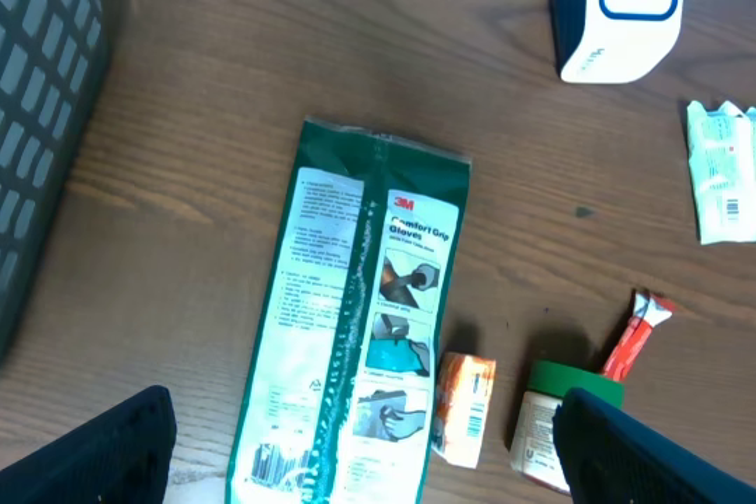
What's the planar correction from the current tool axis to the green glove package at [332, 440]?
Options: 0.8 in left; 7.1 in up | 0.8 in left; 7.1 in down
0.8 in left; 7.1 in down
Approach-axis distance from fingertips to the small orange box at [465, 384], please.
Options: 14.7 in | 3.3 in | 7.0 in
7.0 in
How far to the left or right of where the gripper is pointing is the small orange box at [465, 384]?
Options: 2.9 in right | 2.9 in left
2.9 in right
